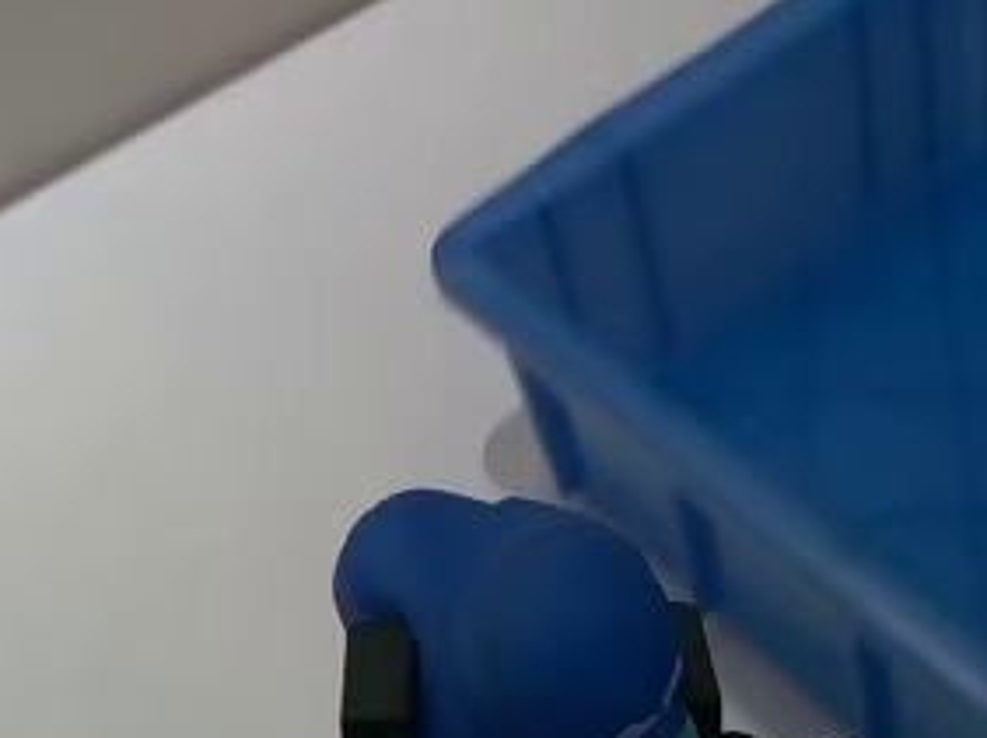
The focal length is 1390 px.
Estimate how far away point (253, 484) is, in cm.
34.7
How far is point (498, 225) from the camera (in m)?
0.29
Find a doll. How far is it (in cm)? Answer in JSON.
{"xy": [519, 673], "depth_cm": 15.3}
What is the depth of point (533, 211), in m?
0.29
